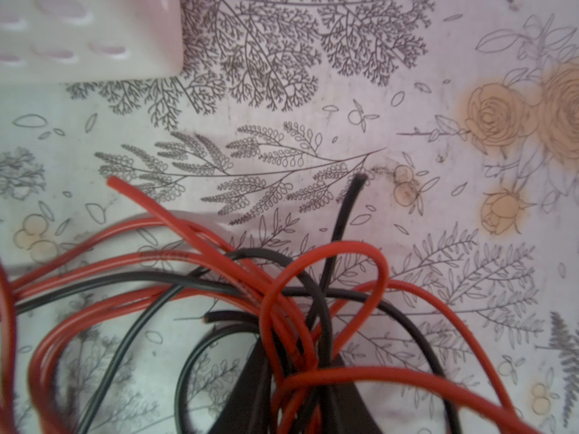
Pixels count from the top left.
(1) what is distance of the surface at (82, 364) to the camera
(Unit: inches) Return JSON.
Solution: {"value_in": 3.7}
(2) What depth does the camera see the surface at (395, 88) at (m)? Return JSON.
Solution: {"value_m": 0.100}
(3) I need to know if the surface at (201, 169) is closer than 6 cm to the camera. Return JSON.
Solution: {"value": false}
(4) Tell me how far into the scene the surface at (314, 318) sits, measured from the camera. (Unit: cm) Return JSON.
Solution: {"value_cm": 9.3}
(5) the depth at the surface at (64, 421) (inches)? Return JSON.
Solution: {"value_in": 3.7}
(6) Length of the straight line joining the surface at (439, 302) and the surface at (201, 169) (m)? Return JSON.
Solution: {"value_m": 0.111}
